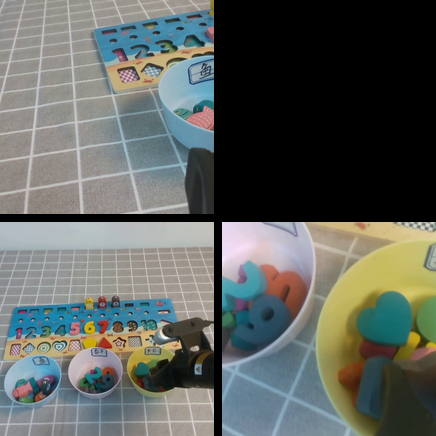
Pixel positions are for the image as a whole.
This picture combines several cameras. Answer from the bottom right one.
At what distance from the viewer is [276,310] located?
18.7 centimetres

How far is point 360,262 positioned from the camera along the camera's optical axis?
16.1 centimetres

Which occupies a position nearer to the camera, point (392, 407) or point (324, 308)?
point (392, 407)

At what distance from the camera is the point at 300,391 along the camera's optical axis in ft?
0.647

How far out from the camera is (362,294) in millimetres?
183

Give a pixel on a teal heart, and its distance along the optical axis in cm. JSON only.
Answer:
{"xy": [387, 318], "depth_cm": 17.0}

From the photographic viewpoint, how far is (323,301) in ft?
0.684

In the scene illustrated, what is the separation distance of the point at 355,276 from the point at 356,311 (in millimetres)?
31

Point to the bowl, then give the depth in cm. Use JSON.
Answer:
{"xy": [335, 325], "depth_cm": 17.3}

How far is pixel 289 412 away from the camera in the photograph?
0.195 m

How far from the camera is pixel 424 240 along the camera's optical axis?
0.511 feet

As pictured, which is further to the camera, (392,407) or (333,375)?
(333,375)

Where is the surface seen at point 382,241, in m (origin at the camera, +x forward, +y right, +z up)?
(0.209, 0.041, 0.067)

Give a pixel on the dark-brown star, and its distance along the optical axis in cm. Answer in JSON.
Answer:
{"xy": [431, 384], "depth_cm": 12.0}

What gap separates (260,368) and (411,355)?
112mm

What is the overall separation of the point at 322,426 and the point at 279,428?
32 millimetres

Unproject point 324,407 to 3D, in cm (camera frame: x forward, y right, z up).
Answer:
(19.1, -0.3, -5.6)

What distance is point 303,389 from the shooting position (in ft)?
0.647

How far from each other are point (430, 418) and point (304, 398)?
0.134m

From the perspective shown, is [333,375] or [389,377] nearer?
[389,377]
